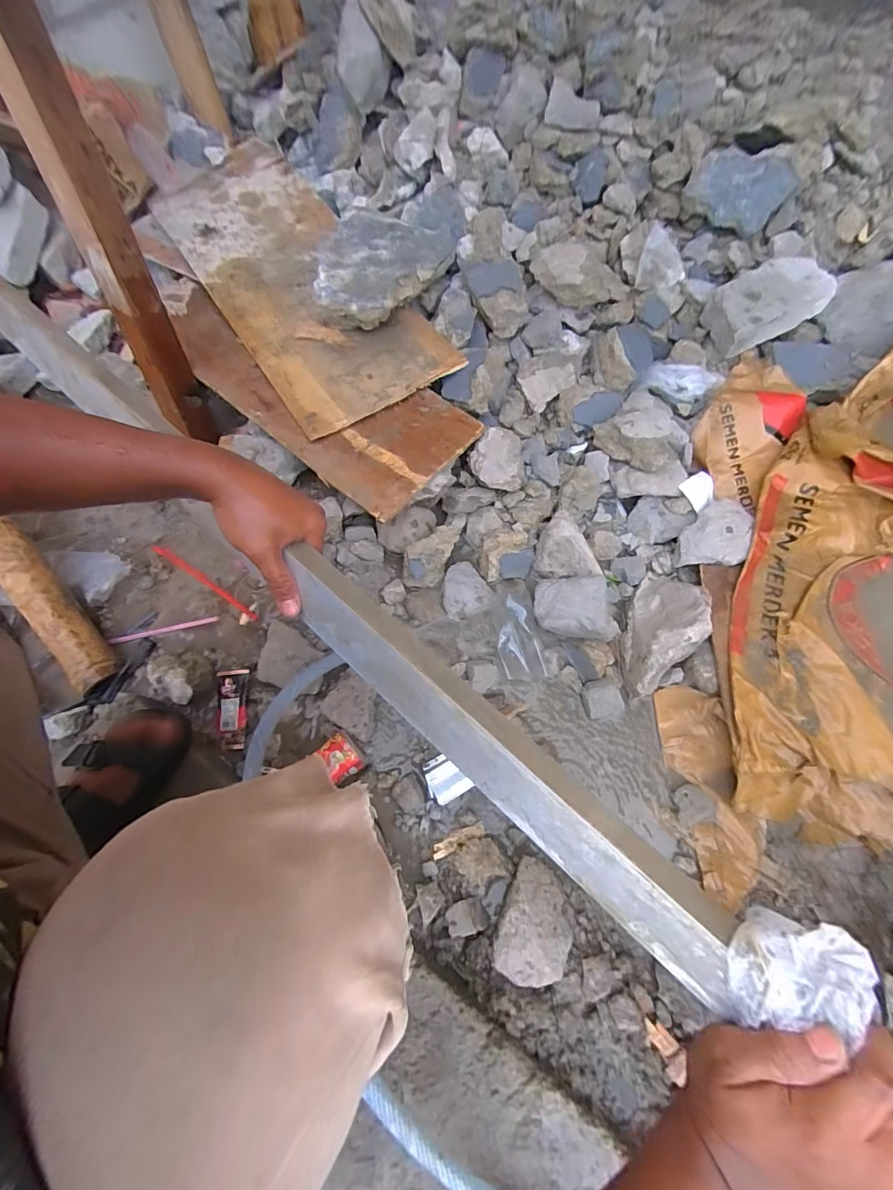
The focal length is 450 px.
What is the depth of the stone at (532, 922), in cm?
50.5
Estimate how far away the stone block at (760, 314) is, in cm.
73.2
